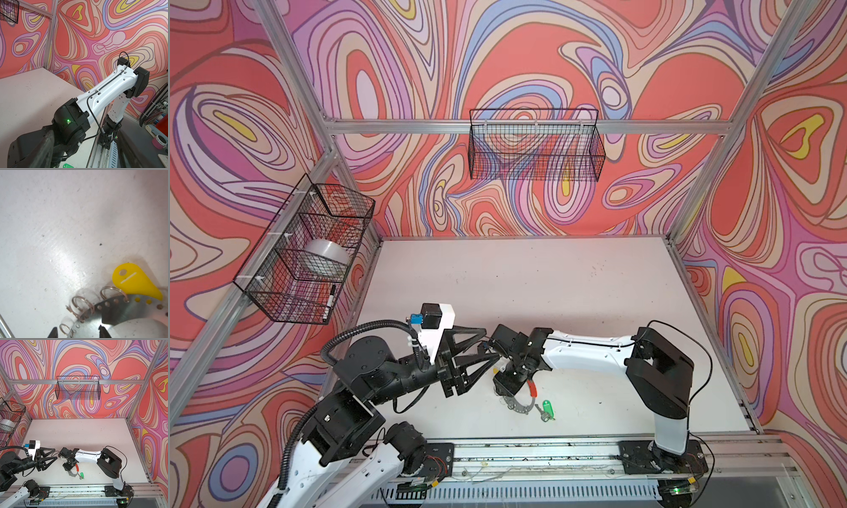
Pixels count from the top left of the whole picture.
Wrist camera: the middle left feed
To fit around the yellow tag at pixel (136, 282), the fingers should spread 2 cm.
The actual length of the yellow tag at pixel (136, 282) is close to 4 cm.
